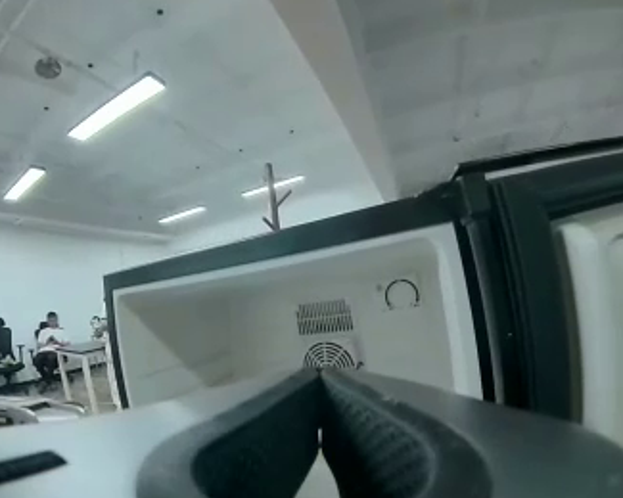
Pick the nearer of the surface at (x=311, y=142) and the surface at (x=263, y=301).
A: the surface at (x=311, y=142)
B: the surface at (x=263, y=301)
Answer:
B
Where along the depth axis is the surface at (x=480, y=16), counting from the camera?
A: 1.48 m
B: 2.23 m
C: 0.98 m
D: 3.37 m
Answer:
B
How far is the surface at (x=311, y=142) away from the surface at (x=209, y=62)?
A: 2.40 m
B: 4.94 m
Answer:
A
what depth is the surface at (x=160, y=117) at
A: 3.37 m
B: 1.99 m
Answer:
A
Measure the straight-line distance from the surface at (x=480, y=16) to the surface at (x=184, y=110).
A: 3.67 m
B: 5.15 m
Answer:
A
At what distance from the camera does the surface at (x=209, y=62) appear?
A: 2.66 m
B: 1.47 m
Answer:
A
